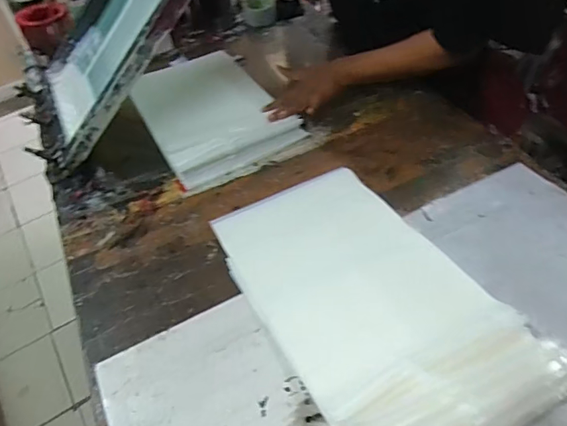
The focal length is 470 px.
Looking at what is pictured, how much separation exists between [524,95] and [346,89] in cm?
59.7

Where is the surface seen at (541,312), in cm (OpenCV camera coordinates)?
(31.7, 12.2, 57.3)

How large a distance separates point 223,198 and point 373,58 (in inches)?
17.11

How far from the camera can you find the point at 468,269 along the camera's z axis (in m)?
0.625

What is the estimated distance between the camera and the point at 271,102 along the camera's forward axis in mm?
967

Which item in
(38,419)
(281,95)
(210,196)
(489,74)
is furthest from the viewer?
(38,419)

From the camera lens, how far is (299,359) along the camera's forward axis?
557mm

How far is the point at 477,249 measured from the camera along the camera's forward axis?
2.120 feet

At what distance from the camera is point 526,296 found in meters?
0.588

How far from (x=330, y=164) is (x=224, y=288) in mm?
309

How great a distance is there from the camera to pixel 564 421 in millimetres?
485

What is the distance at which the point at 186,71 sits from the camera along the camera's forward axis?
1119mm

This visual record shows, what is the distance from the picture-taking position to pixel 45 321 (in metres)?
1.679

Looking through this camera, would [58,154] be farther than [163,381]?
Yes

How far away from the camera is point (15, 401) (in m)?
1.411

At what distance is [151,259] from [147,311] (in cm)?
9.2

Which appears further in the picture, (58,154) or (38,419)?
(38,419)

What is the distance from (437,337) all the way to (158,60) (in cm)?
93.3

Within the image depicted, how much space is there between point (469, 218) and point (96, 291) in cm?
55.6

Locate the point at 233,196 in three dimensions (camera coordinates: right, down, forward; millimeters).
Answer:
(-86, -29, 800)

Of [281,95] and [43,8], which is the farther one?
[43,8]

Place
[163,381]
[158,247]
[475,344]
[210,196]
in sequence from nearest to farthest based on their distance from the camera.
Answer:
[475,344] → [163,381] → [158,247] → [210,196]

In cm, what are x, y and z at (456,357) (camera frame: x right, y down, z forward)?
(18.6, 15.6, 50.3)
